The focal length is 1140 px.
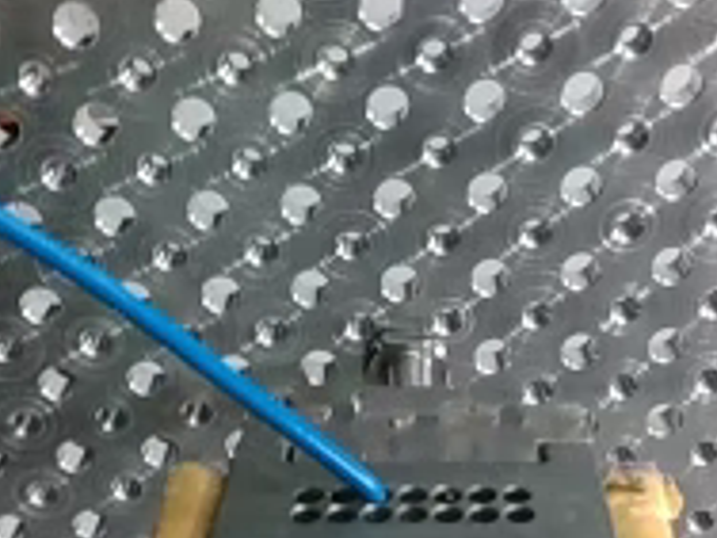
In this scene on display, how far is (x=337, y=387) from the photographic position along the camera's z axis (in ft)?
0.88

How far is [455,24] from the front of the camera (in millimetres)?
235

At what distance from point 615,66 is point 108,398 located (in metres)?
0.14

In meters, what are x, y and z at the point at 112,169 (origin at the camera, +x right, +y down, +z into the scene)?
(-0.052, -0.021, 0.248)

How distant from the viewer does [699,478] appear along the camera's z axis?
10.96 inches

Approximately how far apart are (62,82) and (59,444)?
3.47 inches

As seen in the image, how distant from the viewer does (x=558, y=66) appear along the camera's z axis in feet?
0.78

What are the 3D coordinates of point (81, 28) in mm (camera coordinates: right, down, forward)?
(-55, -48, 236)

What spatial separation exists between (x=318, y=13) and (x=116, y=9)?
4.0cm

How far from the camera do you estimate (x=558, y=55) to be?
0.24m

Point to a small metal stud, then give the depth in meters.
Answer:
(409,364), 0.257 meters

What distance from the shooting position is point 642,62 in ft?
0.78

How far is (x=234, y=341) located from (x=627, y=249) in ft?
0.30

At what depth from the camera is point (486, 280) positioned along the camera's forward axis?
0.26 m

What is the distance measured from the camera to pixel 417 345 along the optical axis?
0.846 feet
